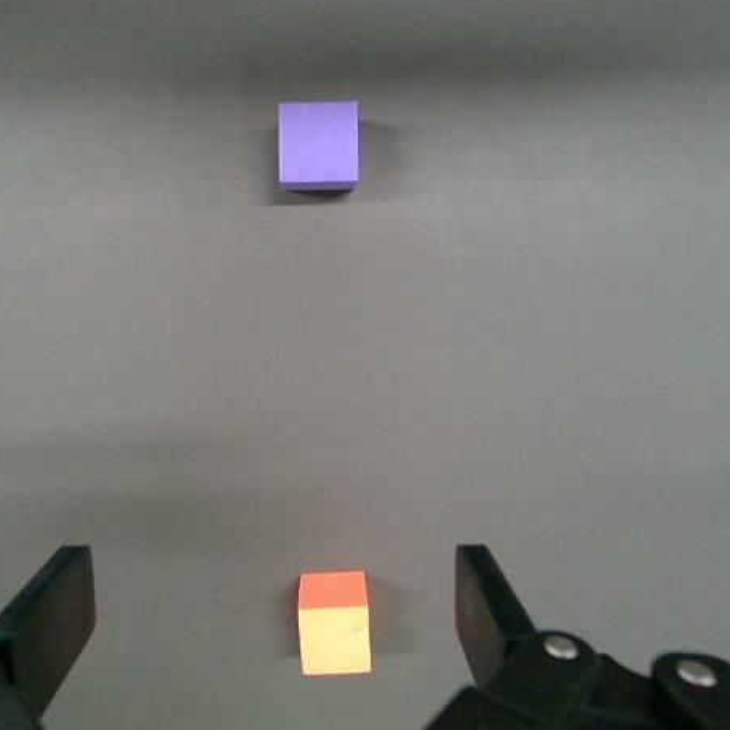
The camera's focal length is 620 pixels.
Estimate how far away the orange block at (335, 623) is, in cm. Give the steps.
True span ~ 5.9 cm
Opposite edges: (299, 625), (367, 622)
Span in pixels = sqrt((367 - 299)**2 + (625 - 622)**2) = 68 px
Depth = focal length * true span / span in pixels = 620 * 5.9 / 68 = 53.8 cm
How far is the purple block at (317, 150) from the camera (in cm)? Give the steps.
True span ~ 6.4 cm
Opposite edges: (317, 103), (317, 189)
Span in pixels = 189 - 103 = 86 px
Depth = focal length * true span / span in pixels = 620 * 6.4 / 86 = 46.1 cm
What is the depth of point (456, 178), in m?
0.53
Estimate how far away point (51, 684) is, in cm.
12.6
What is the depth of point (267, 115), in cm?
52.6
